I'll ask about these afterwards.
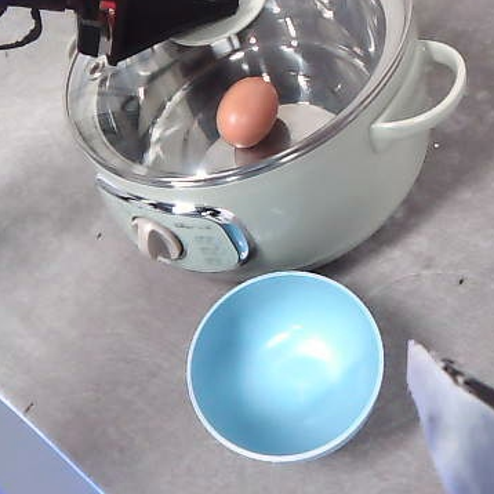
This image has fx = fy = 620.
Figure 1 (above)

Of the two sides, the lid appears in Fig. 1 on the right.
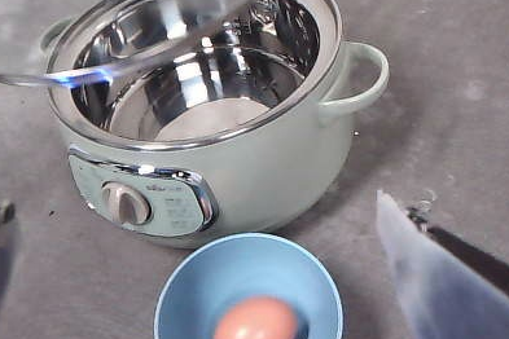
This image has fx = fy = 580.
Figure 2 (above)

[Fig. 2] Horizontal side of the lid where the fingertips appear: right
